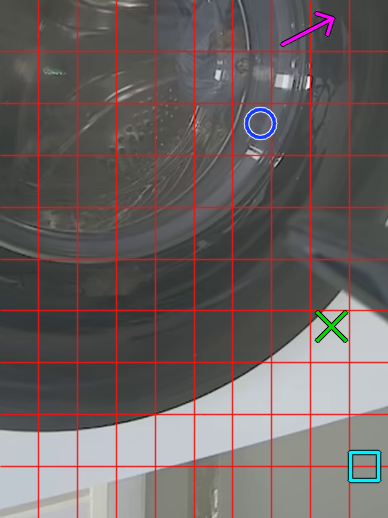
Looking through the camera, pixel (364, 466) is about 35 inches away.
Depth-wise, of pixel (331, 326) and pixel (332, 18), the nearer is pixel (332, 18).
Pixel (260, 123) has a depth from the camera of 18 inches.
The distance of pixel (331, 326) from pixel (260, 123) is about 6 inches.
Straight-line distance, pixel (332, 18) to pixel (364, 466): 26 inches.
